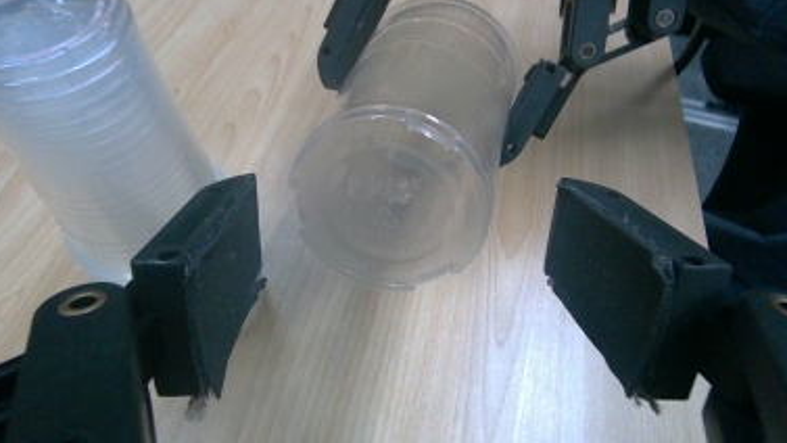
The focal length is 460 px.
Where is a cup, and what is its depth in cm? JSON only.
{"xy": [42, 51], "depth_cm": 11.7}
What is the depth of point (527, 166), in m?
0.336
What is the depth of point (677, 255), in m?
0.069
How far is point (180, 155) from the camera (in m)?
0.168
